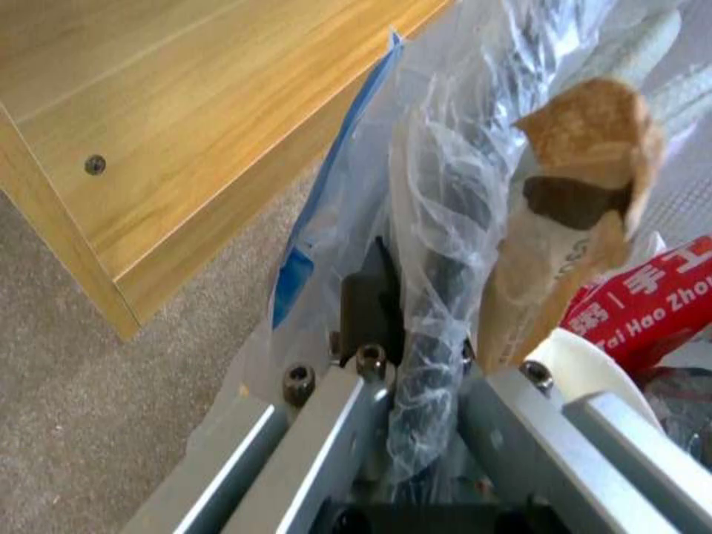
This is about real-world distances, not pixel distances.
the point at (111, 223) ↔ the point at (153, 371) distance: 0.112 m.
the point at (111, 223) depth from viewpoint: 0.288 m.
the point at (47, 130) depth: 0.315 m.
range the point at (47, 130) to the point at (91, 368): 0.162 m.
